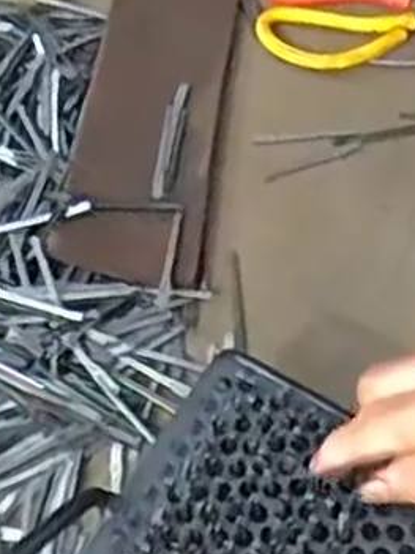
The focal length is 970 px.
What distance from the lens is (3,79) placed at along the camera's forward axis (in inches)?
24.65

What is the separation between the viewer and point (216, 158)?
2.001ft

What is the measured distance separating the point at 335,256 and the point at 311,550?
0.20 metres

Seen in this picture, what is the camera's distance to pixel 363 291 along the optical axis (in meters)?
0.55

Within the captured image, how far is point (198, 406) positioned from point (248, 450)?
3.2 cm

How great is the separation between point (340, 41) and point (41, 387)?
0.997 ft

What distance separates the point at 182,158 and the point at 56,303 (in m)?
0.12

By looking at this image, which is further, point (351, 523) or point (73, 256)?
point (73, 256)

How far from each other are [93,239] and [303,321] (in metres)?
0.13

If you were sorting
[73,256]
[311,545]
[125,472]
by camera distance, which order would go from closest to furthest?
[311,545]
[125,472]
[73,256]

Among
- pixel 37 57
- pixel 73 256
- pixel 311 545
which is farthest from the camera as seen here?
pixel 37 57

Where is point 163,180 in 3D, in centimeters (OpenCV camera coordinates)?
(-2.6, -5.7, 57.8)

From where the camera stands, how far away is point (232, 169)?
1.976 feet

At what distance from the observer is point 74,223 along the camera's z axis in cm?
55.8

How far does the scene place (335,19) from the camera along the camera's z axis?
2.145 feet

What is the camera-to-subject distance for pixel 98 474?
1.643 feet

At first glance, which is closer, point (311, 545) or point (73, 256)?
point (311, 545)

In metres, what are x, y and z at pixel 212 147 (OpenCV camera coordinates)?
(0.003, -0.081, 0.603)

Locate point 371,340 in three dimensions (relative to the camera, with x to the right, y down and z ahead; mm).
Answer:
(91, 35, 538)

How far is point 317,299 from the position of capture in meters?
0.55

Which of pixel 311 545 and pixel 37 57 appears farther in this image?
pixel 37 57

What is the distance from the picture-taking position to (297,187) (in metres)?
0.59

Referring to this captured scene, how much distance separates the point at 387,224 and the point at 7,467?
0.26 metres
